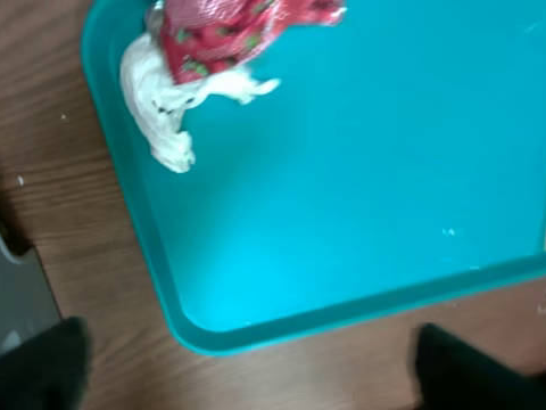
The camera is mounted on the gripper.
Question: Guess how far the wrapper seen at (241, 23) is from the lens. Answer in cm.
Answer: 22.7

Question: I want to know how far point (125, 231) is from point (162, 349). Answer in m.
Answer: 0.123

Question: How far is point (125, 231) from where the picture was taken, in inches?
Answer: 11.4

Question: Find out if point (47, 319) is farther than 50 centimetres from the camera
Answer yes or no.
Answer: no

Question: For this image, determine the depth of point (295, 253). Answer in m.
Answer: 0.327

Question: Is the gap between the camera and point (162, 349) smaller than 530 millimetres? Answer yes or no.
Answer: yes

